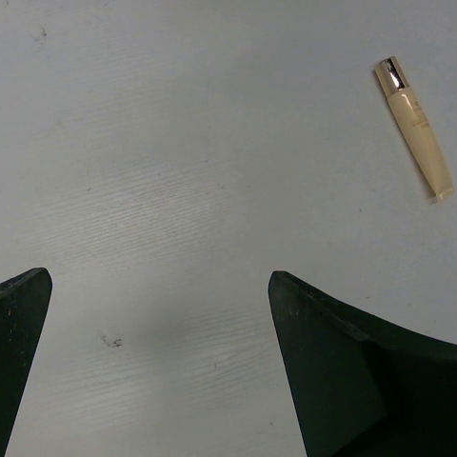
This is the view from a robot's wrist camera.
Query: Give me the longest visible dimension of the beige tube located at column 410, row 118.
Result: 125 mm
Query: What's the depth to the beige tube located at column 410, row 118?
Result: 302 mm
